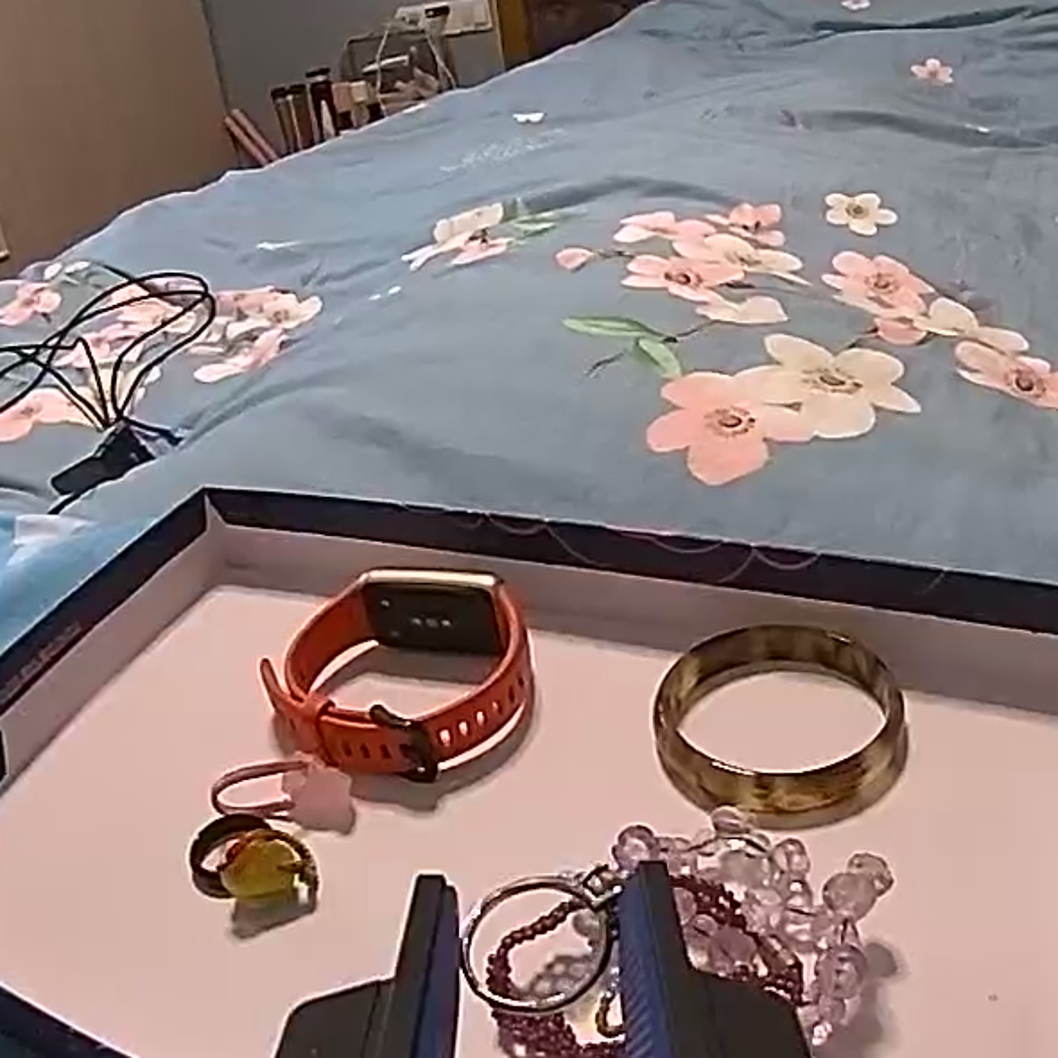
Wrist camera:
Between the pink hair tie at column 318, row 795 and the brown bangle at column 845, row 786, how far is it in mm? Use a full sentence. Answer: The distance separating the brown bangle at column 845, row 786 and the pink hair tie at column 318, row 795 is roughly 127 mm.
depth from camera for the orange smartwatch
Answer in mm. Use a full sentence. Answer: The camera is separated from the orange smartwatch by 308 mm.
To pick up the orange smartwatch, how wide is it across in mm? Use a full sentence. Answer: The span of the orange smartwatch from edge to edge is 69 mm.
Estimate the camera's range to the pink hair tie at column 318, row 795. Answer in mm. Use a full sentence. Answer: Measured from the camera, the pink hair tie at column 318, row 795 is 267 mm away.
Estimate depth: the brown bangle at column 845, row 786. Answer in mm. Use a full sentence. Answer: In this image, the depth of the brown bangle at column 845, row 786 is roughly 244 mm.
